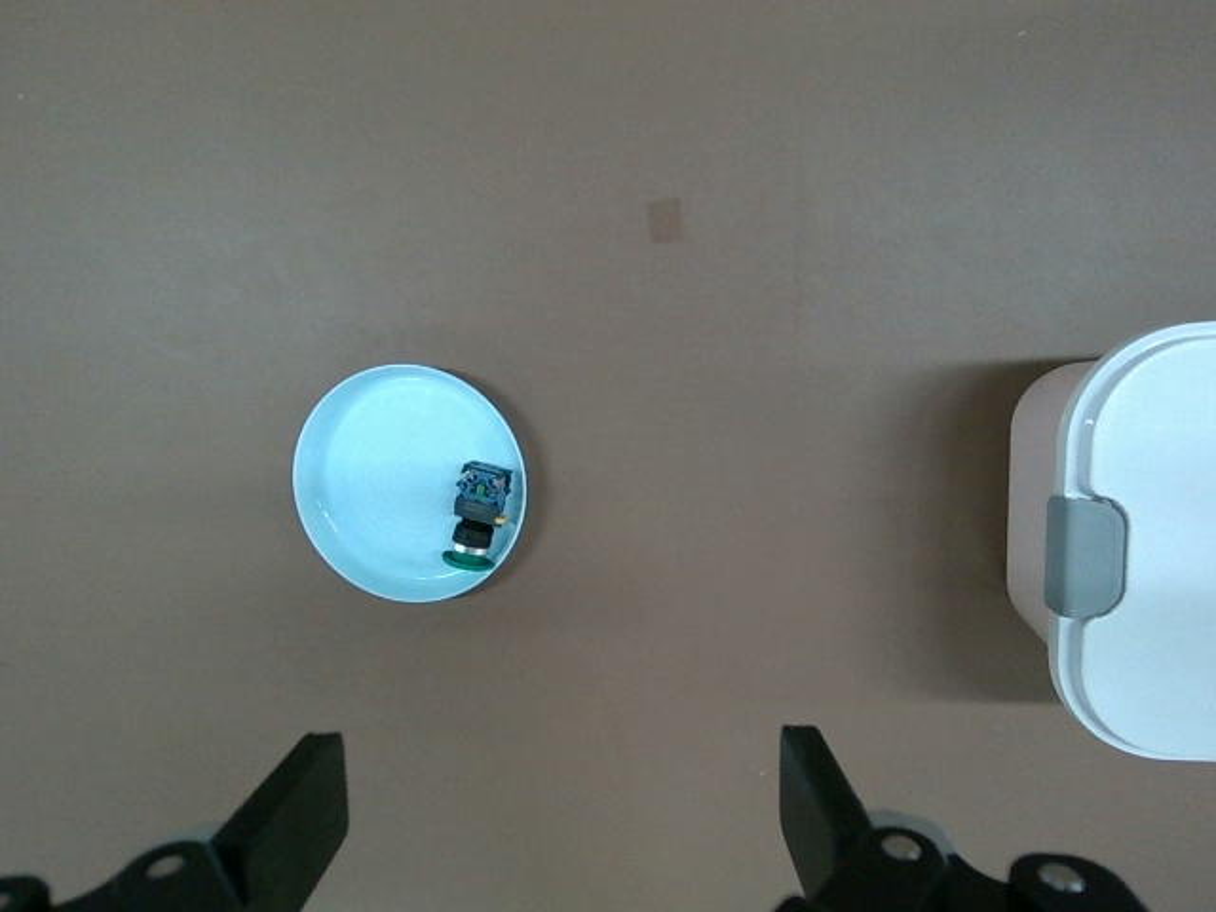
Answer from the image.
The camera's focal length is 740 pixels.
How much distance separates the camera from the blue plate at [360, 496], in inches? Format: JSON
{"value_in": 23.0}
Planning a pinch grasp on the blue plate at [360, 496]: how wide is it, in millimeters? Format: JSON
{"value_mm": 184}
